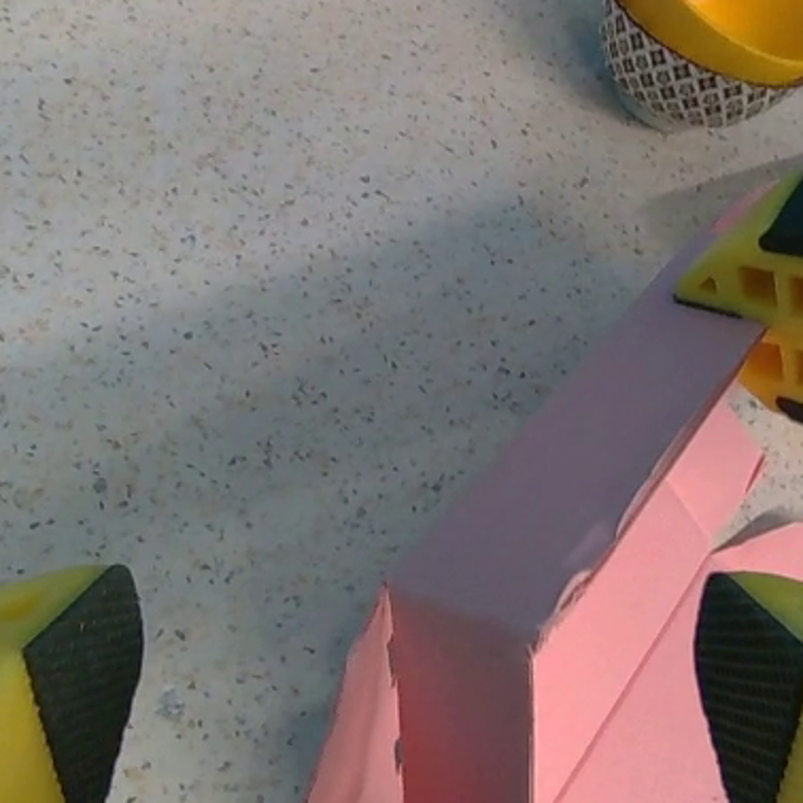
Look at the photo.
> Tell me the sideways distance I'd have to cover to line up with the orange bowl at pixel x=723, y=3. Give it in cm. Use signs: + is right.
15.8
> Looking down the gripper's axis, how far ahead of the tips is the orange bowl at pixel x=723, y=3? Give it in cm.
39.1
